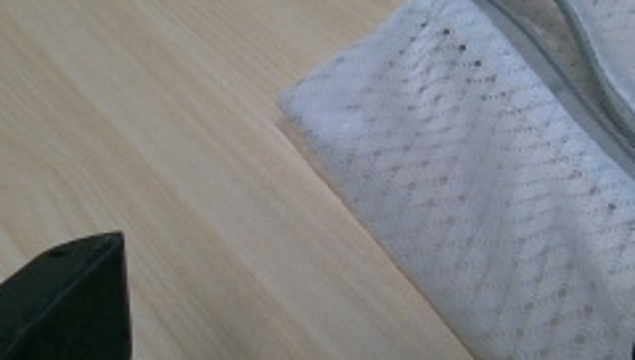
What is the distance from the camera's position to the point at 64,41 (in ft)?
0.616

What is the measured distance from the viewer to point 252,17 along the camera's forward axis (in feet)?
0.620

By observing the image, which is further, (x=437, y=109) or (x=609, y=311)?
(x=437, y=109)

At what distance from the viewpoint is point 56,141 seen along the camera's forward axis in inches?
6.50

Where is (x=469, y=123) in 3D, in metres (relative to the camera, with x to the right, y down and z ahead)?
(0.041, -0.015, 0.156)

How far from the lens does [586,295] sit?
0.128 meters

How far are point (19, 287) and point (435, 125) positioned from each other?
113 millimetres

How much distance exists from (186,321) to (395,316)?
0.049m

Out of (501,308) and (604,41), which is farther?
(604,41)

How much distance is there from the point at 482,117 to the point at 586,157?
2.8cm

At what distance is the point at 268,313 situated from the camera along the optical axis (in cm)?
13.3

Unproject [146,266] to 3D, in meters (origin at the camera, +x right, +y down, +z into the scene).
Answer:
(-0.042, 0.021, 0.142)

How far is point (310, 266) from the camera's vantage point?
140 mm

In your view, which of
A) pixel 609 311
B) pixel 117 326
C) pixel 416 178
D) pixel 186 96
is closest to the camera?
pixel 117 326

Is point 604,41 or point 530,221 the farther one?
point 604,41

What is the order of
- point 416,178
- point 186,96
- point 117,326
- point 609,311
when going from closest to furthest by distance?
1. point 117,326
2. point 609,311
3. point 416,178
4. point 186,96

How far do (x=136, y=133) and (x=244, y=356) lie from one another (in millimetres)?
73

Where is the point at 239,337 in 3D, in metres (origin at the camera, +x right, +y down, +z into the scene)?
(-0.018, 0.036, 0.131)

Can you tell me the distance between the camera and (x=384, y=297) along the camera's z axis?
13.5cm

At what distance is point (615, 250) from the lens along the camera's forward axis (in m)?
0.136

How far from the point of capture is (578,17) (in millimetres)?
165

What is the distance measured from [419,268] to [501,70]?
0.064 meters

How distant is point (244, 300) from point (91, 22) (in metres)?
0.113
